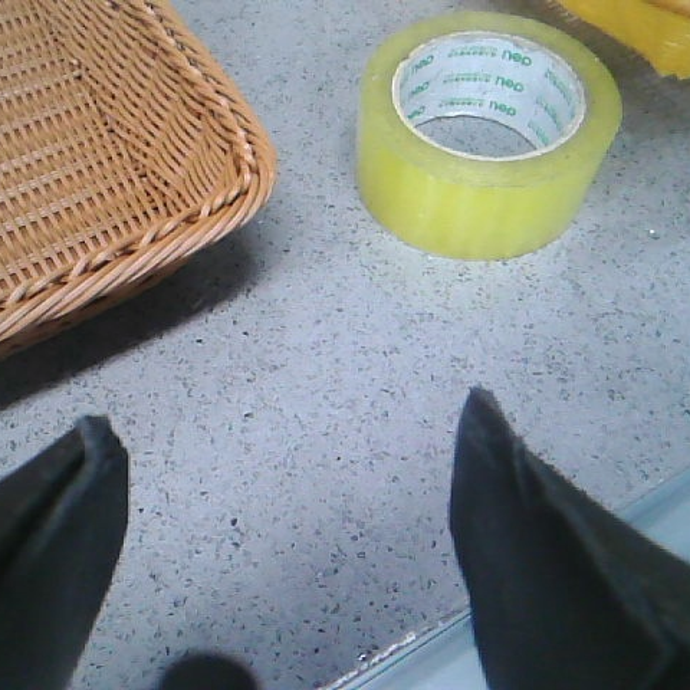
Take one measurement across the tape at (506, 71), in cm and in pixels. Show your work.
Actual size ≈ 10.2 cm
Opposite edges: (360, 124), (607, 147)
Apparent size = √((607 - 360)² + (147 - 124)²) = 248 px
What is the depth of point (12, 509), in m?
0.082
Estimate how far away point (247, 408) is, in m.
0.280
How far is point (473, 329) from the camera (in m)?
0.299
